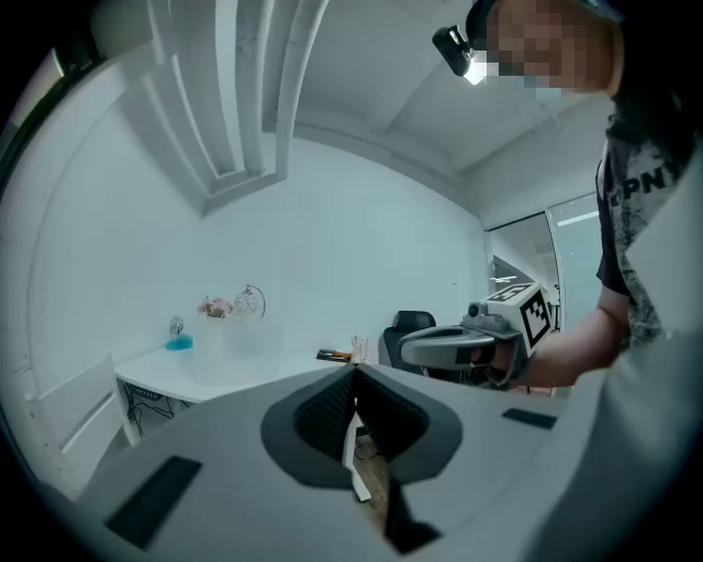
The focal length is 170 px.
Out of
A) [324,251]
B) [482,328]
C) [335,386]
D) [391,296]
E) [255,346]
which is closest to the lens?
[335,386]

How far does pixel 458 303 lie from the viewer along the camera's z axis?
161.5 cm

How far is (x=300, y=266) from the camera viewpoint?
1086mm

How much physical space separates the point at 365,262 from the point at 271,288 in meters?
0.693

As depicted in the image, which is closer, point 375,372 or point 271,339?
point 375,372

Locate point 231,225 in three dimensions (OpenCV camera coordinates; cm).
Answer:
(-81.9, -38.3, 94.3)

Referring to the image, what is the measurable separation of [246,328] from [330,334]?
54.1 cm

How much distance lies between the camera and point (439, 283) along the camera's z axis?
1531 millimetres

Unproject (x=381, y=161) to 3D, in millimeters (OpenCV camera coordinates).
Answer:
(326, -1349, 1605)

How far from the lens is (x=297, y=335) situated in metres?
1.030

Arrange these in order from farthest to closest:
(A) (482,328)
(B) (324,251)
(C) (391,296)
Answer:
1. (C) (391,296)
2. (B) (324,251)
3. (A) (482,328)

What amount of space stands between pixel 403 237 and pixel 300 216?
890 mm

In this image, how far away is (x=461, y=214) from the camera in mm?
1839

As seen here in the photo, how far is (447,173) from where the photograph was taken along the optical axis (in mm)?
2037

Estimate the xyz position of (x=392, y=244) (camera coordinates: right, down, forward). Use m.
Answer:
(0.342, -0.324, 1.372)

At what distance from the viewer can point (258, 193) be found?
3.370ft

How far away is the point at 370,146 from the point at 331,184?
92.3cm

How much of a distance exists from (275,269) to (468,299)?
6.503 ft

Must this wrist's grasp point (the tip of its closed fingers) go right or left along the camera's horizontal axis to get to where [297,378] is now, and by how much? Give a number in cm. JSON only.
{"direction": "left", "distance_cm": 4.0}

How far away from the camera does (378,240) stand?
1.325 meters

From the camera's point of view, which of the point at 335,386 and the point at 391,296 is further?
the point at 391,296

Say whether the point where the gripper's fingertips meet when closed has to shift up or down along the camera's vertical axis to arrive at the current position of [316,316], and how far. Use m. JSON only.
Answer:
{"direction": "down", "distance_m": 0.181}

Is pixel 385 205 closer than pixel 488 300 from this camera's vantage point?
No

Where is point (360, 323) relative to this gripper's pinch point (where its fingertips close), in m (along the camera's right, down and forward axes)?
(0.053, 0.250, 1.085)

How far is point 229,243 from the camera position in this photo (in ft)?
3.053

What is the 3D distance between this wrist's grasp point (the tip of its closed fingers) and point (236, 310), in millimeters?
929

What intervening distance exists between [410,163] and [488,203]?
4.425 ft
